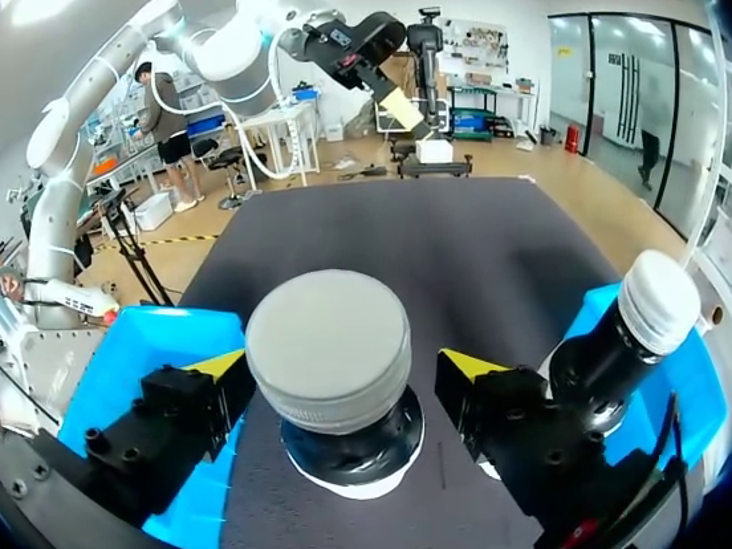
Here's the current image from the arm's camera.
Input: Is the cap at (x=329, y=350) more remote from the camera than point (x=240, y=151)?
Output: no
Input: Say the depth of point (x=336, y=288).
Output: about 78 mm
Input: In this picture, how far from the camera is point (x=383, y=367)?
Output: about 64 mm
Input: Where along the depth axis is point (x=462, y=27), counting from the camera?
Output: about 2648 mm
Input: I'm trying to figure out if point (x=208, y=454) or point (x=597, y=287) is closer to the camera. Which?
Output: point (x=208, y=454)
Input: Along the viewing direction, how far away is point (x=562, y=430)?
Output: about 48 mm
